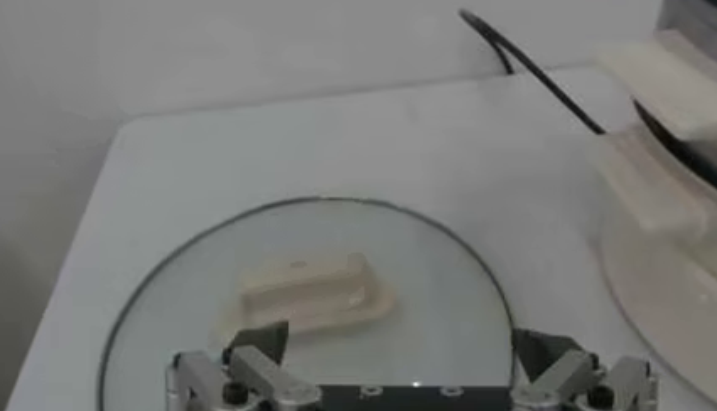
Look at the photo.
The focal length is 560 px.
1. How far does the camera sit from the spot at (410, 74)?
63.4 cm
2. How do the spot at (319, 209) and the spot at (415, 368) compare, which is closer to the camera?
the spot at (415, 368)
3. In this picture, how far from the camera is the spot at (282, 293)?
34.8 cm
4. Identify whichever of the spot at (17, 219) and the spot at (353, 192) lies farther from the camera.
the spot at (17, 219)
